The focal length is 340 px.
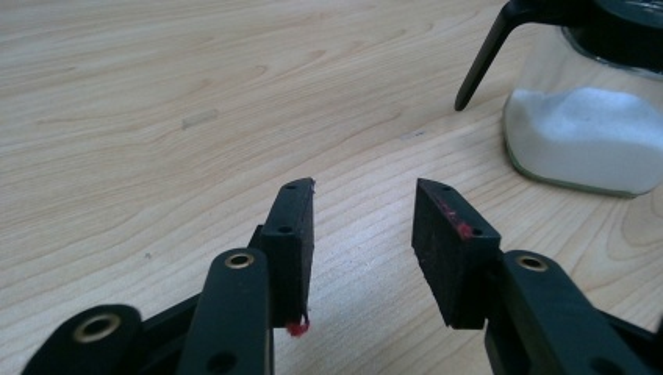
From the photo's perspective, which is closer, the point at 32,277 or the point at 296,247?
the point at 296,247

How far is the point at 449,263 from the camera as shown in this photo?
7.9 centimetres

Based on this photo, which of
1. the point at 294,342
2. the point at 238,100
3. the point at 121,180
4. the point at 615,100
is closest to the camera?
the point at 294,342

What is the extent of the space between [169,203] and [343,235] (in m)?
0.08

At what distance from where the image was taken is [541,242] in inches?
6.02

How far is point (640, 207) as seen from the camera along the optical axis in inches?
6.69

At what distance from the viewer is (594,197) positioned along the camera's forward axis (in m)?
0.17

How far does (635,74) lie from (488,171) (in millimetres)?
72

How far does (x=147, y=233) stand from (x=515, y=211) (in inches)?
6.72

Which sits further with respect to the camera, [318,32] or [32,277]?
[318,32]

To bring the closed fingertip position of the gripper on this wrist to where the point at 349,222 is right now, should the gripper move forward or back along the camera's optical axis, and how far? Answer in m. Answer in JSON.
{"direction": "forward", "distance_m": 0.043}

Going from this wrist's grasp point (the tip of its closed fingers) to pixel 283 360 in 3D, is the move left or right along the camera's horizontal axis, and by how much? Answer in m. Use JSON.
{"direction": "left", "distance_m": 0.026}

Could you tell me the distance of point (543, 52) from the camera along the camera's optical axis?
0.526 ft

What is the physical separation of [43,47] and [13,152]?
121 millimetres

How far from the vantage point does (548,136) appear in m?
0.16

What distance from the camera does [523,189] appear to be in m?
0.17

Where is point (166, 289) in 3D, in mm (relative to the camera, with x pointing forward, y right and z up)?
(131, -64, -39)

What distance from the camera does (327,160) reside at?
184mm

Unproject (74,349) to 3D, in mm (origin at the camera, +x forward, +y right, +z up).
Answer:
(49, -38, -24)

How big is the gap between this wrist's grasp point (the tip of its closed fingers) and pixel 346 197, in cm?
5.3

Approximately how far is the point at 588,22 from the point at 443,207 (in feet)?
0.36

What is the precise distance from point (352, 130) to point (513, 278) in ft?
0.49

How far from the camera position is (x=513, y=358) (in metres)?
0.06

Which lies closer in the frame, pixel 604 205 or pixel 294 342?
pixel 294 342

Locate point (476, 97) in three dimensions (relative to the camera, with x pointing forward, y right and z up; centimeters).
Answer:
(23.2, 9.9, 6.2)

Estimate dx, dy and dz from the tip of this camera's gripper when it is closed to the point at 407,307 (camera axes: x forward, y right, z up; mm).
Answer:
(17, 19, -38)

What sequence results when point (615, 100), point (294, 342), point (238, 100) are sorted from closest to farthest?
point (294, 342) → point (615, 100) → point (238, 100)
